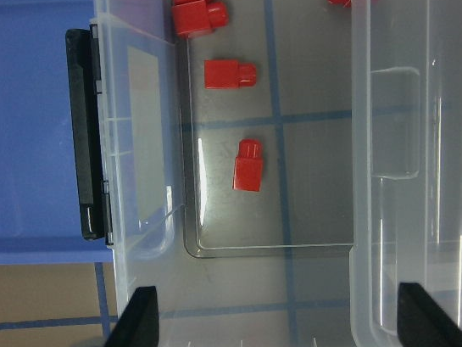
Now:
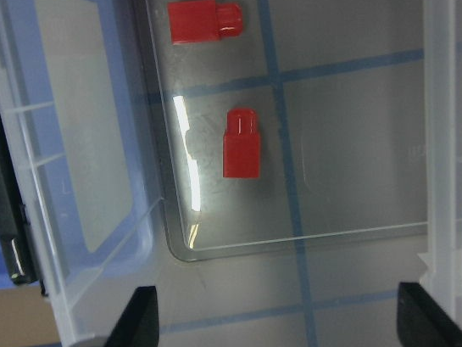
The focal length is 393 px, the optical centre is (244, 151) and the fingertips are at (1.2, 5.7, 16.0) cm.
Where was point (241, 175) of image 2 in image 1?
[247, 189]
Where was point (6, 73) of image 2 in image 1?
[107, 97]
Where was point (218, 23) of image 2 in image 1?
[239, 76]
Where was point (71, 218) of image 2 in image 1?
[132, 194]
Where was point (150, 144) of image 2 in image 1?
[179, 161]
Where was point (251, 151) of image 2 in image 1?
[255, 171]
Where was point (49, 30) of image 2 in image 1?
[132, 73]
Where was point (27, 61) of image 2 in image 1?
[120, 91]
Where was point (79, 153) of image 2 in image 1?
[140, 153]
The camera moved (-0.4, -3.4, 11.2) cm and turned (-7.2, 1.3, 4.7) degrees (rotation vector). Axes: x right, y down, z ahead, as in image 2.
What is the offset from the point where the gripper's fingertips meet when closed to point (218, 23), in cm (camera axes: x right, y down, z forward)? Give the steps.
Match in image 1: (239, 76)
Lens distortion: small
Without the rotation = (239, 76) rotated by (7.2, -1.3, -4.7) degrees = (221, 24)
Shift in x = 221 - 218 = 3 px, too small to triangulate
Estimated depth: about 30.8 cm
Right of the camera = (x - centre x) * depth / focal length = (218 - 244) * 30.8 / 393 = -2.0 cm
Down from the camera = (y - centre y) * depth / focal length = (23 - 151) * 30.8 / 393 = -10.0 cm
From the fingertips = (right, down, depth) - fingertips = (-2.0, -10.0, 30.8) - (1.2, 5.7, 16.0) = (-3.2, -15.7, 14.8) cm
Would the fingertips close on that exact spot? no
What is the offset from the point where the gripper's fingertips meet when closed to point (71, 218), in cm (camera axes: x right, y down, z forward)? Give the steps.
Match in image 1: (132, 194)
Lens distortion: small
Without the rotation = (132, 194) rotated by (7.2, -1.3, -4.7) degrees = (125, 154)
Shift in y = 154 - 218 = -64 px
Pixels from centre = 154 - 151 = 3 px
Depth = (focal length * move down - pixels from centre * move ahead) / shift = (393 * (-3.4) - 3 * 11.2) / (-64) = (-1336.2 - 33.6) / (-64) = -1369.8 / (-64) = 21.4 cm
Right of the camera = (x - centre x) * depth / focal length = (71 - 244) * 21.4 / 393 = -9.4 cm
Down from the camera = (y - centre y) * depth / focal length = (218 - 151) * 21.4 / 393 = 3.6 cm
From the fingertips = (right, down, depth) - fingertips = (-9.4, 3.6, 21.4) - (1.2, 5.7, 16.0) = (-10.6, -2.1, 5.4) cm
Would the fingertips close on that exact spot? no
